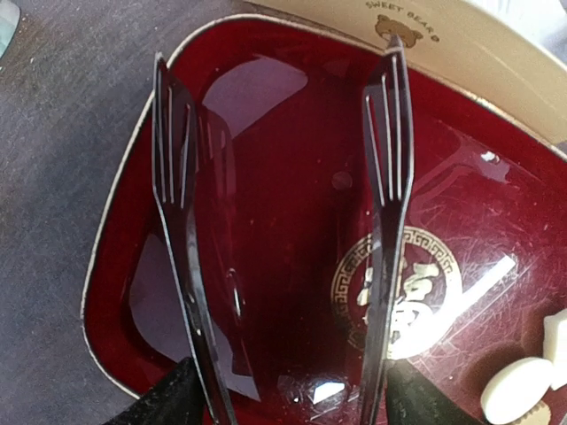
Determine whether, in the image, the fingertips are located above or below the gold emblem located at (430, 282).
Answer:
below
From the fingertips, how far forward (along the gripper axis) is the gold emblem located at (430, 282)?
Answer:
approximately 0.028 m
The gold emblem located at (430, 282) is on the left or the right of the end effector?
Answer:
right
